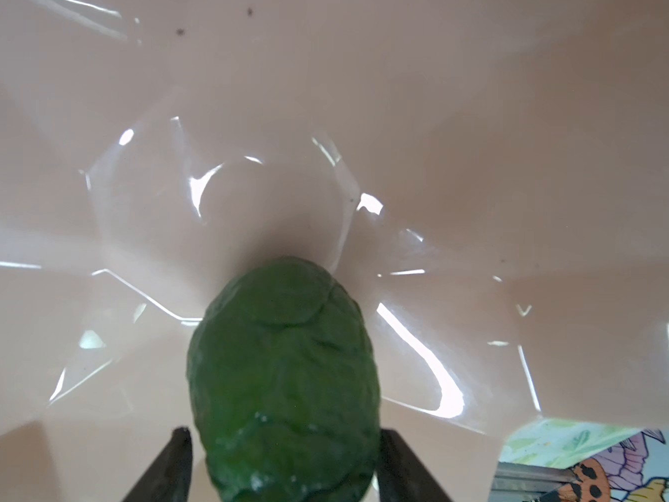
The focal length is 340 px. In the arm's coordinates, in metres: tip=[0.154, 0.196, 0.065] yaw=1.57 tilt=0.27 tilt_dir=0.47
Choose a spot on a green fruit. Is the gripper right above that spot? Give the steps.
Green fruit: at (283, 447)
Going straight down, the gripper lands at: (266, 317)
Error right in the picture ≈ 0.000 m
Error up in the picture ≈ 0.022 m, after correcting for the viewing angle (in raw pixels, the point is below the landing spot)
Picture right, in the arm's axes = (cos(yaw), sin(yaw)) = (cos(1.57), sin(1.57)) = (0.001, 1.000)
Picture up, in the arm's axes = (-sin(yaw), cos(yaw)) = (-1.000, 0.001)
Move = error right × picture right + error up × picture up = 0.000 × (0.001, 1.000) + 0.022 × (-1.000, 0.001) = (-0.022, 0.000) m
New position = tip + move = (0.154, 0.196) + (-0.022, 0.000) = (0.132, 0.196) m
Length of the move = √((-0.022)² + 0.000²) = 0.022 m
Lined up (within 0.02 m)? 0.022 ≥ 0.02, so no
